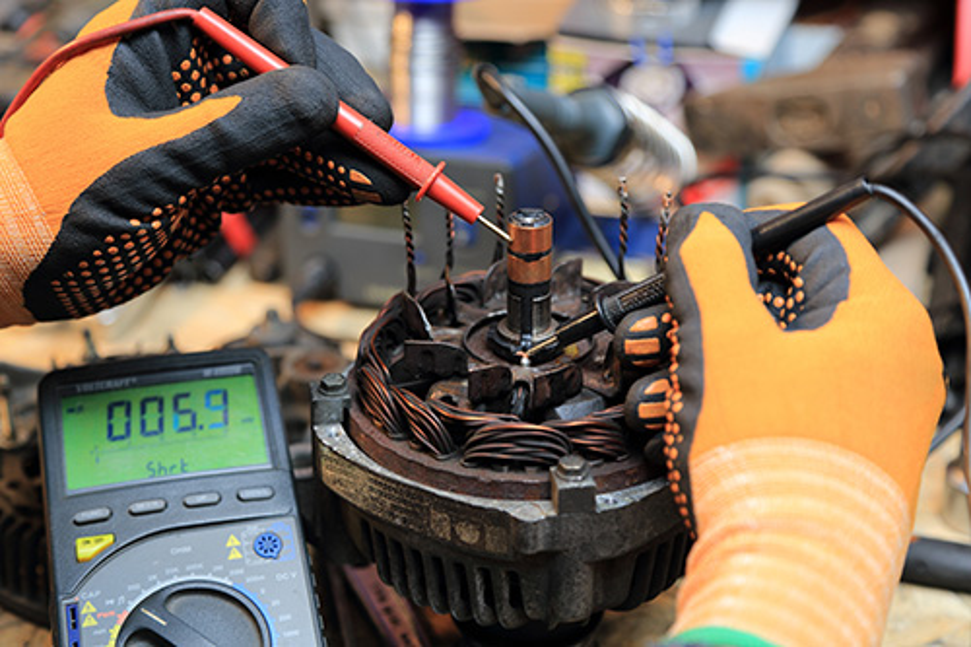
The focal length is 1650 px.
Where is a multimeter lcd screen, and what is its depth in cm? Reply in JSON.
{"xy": [162, 430], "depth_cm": 65.2}
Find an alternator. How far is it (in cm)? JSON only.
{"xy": [496, 453], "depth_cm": 57.7}
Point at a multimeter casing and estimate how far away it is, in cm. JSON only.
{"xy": [175, 525], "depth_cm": 62.1}
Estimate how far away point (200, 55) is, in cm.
66.0
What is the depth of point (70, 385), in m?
0.658
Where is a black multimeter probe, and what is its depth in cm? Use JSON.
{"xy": [653, 286], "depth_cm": 60.5}
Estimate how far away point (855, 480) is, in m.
0.539
